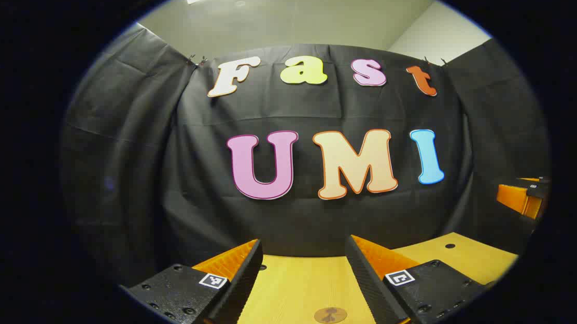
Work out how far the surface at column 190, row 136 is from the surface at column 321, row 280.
Estimated: 92.1 centimeters.
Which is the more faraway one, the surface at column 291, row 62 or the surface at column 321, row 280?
The surface at column 291, row 62 sits farther back.
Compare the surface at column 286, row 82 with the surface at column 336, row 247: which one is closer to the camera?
The surface at column 336, row 247 is closer.
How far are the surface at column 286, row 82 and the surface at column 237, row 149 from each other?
It comes to 45.8 centimeters.
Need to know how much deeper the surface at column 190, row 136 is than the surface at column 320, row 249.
11.9 centimeters behind.
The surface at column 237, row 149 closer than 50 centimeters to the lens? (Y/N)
N
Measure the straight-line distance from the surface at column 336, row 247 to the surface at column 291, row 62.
It's about 110.0 centimeters.
